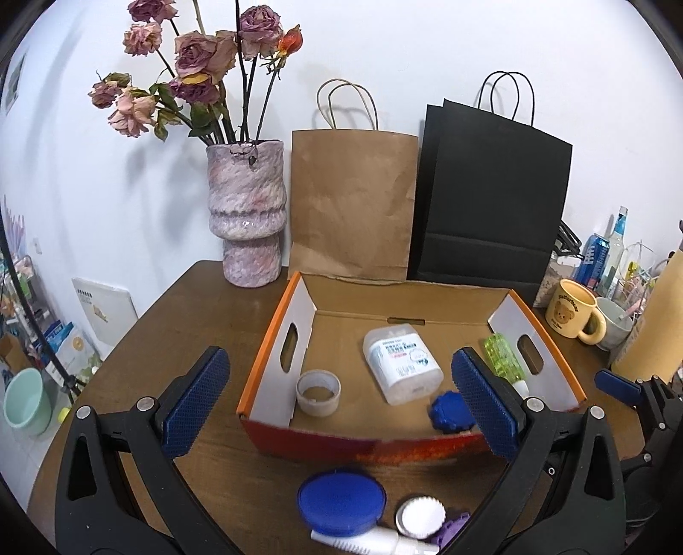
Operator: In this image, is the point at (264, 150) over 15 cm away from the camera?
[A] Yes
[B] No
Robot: [A]
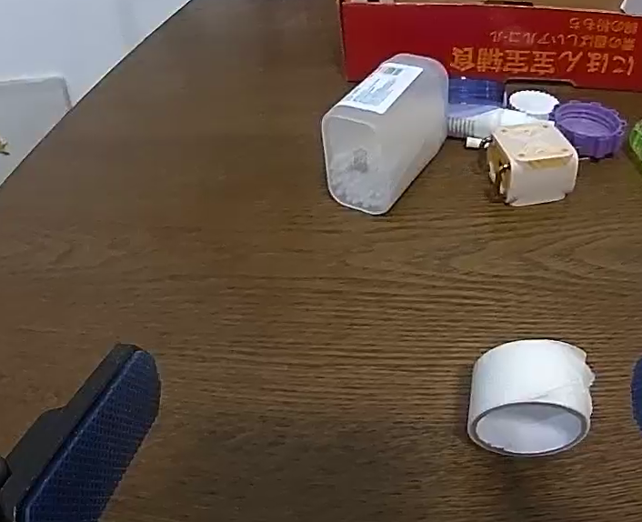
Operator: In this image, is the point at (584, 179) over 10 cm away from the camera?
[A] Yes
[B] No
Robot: [A]
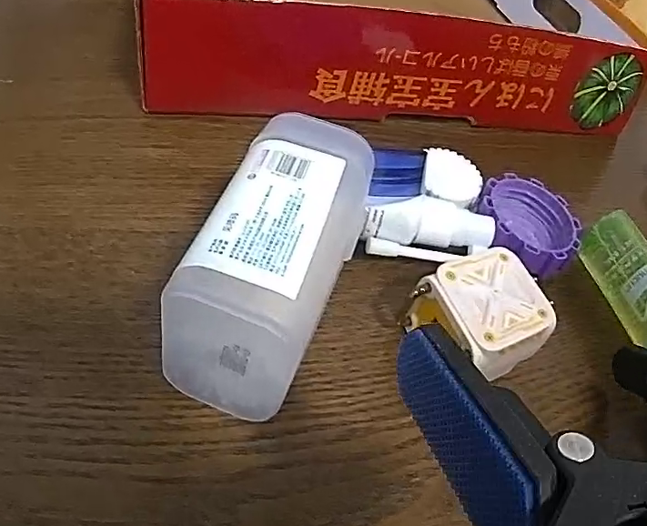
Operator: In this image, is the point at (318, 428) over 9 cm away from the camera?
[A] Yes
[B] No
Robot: [A]
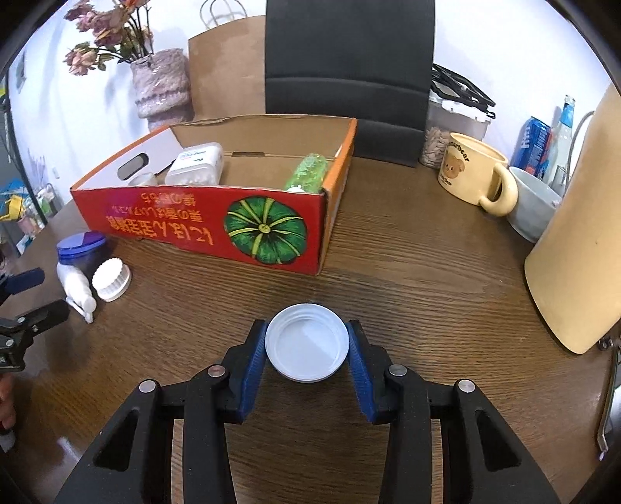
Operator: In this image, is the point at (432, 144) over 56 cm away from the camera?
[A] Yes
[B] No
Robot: [B]
